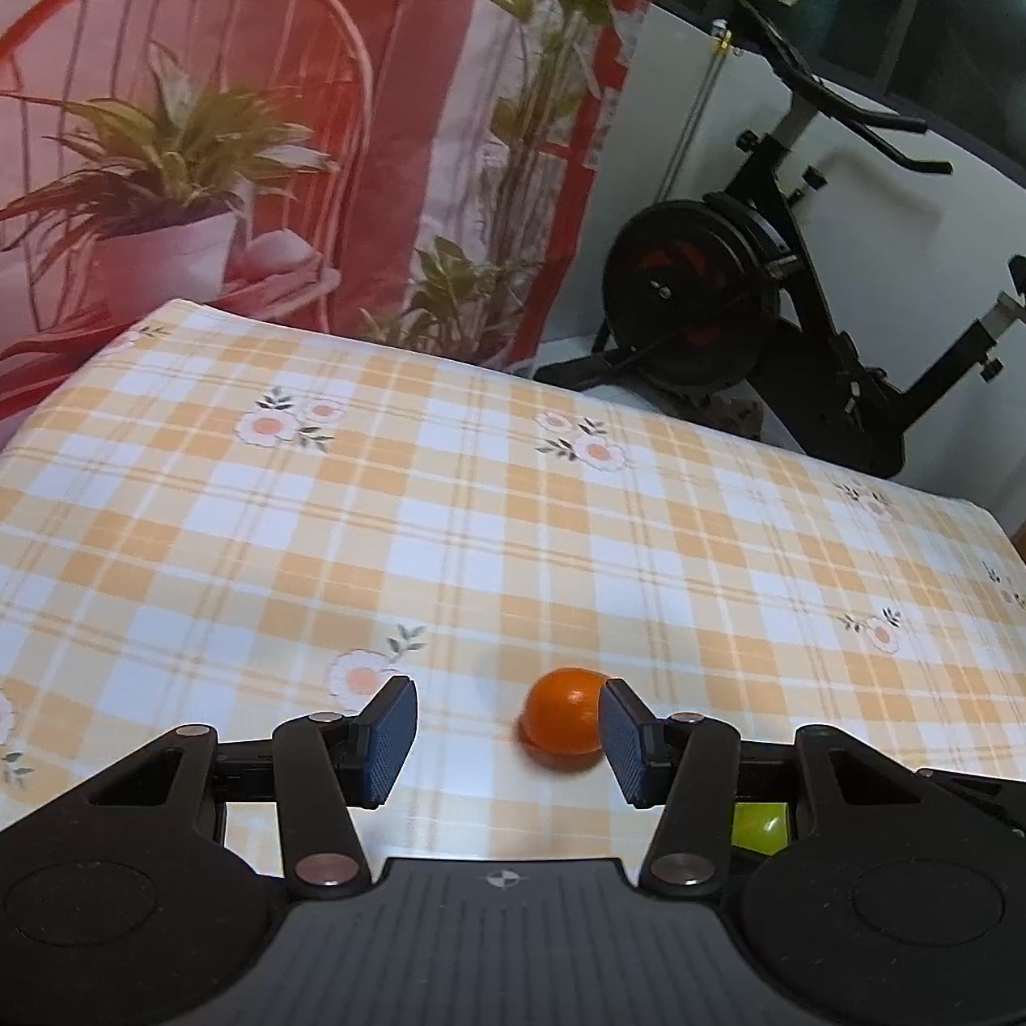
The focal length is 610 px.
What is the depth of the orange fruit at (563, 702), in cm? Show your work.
True span ≈ 3.3 cm
Endpoints: (557, 753), (568, 667)
Span in pixels = √((568 − 557)² + (753 − 667)²) = 87 px
Distance from the camera = focal length × true span / span in pixels = 610 × 3.3 / 87 = 23.1 cm
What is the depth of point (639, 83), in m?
1.11
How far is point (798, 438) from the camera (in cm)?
121.2
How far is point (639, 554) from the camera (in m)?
0.33
